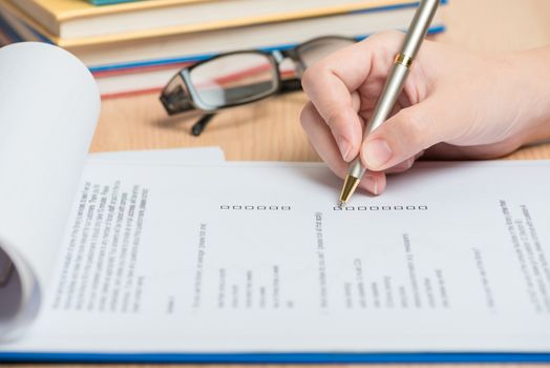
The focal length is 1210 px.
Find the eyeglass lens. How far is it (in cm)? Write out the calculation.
Location: (234, 79)
Opposite edges: (193, 86), (276, 72)
Apparent size = sqrt((276 - 193)**2 + (86 - 72)**2) = 84 px
Real size ~ 4.7 cm
Distance from the camera = focal length * real size / apparent size = 1210 * 4.7 / 84 = 67.7 cm
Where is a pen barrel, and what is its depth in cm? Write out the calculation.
Location: (381, 110)
Opposite edges: (352, 176), (402, 65)
Apparent size = sqrt((402 - 352)**2 + (176 - 65)**2) = 122 px
Real size ~ 5.9 cm
Distance from the camera = focal length * real size / apparent size = 1210 * 5.9 / 122 = 58.5 cm
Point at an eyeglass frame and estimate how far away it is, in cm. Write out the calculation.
Location: (273, 61)
Opposite edges: (162, 101), (355, 40)
Apparent size = sqrt((355 - 162)**2 + (101 - 40)**2) = 202 px
Real size ~ 11.4 cm
Distance from the camera = focal length * real size / apparent size = 1210 * 11.4 / 202 = 68.3 cm
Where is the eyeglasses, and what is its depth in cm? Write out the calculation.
Location: (242, 78)
Opposite edges: (163, 103), (354, 42)
Apparent size = sqrt((354 - 163)**2 + (103 - 42)**2) = 201 px
Real size ~ 11.3 cm
Distance from the camera = focal length * real size / apparent size = 1210 * 11.3 / 201 = 68.0 cm
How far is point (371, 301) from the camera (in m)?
0.518
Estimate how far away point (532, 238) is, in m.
0.550
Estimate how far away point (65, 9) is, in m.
0.648
